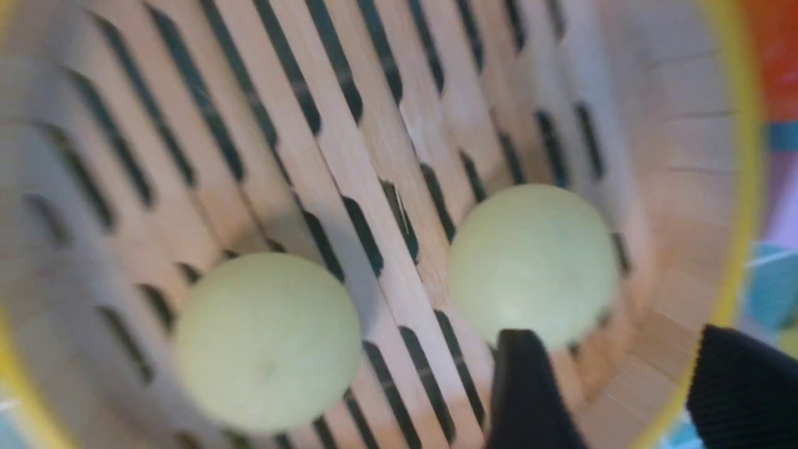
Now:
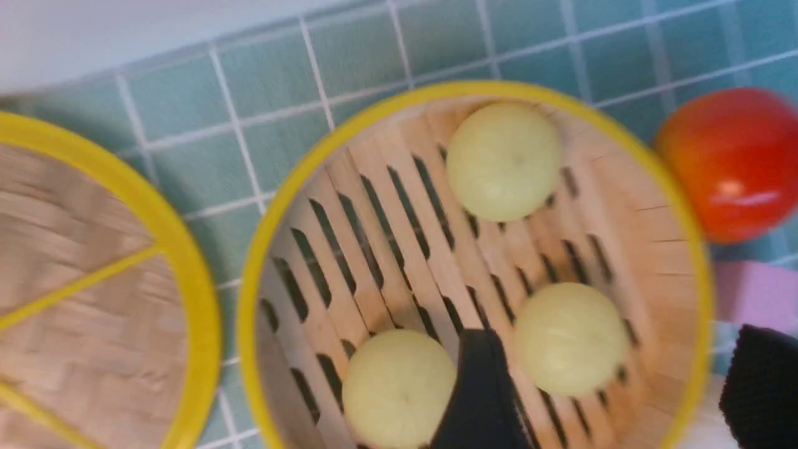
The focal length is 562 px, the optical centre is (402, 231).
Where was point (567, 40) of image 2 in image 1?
out of view
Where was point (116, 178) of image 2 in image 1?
out of view
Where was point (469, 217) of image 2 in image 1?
[386, 65]
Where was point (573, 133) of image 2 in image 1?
out of view
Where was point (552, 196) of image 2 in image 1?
[525, 33]
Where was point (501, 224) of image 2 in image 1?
[439, 80]
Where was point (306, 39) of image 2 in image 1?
out of view
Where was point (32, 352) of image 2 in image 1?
out of view
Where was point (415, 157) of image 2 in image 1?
out of view
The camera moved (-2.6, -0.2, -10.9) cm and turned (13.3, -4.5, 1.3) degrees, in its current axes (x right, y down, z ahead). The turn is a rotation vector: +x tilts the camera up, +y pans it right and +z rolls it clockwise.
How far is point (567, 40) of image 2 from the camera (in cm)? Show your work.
In image 1: out of view, so can't triangulate
Depth by eye: about 34.7 cm
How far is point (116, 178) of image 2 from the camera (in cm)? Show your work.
In image 1: out of view, so can't triangulate
Depth by eye: about 28.1 cm
